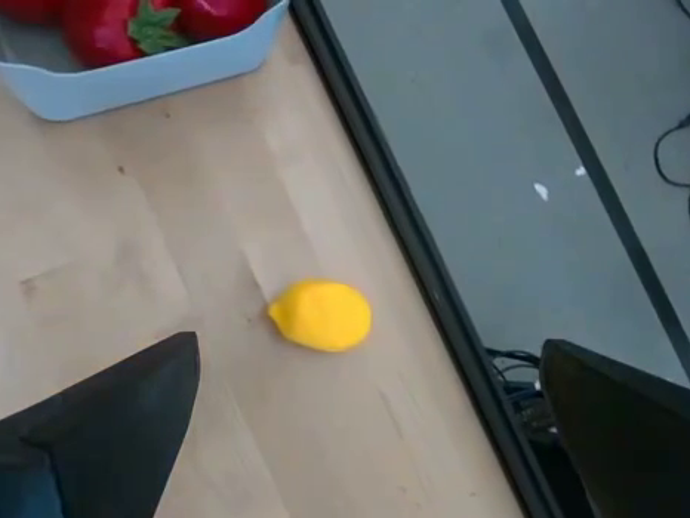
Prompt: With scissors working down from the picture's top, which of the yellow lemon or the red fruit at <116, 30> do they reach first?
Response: The red fruit.

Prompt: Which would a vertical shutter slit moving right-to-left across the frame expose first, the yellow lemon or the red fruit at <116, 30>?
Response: The yellow lemon.

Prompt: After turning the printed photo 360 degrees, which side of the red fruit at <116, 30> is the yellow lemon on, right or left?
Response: Right.

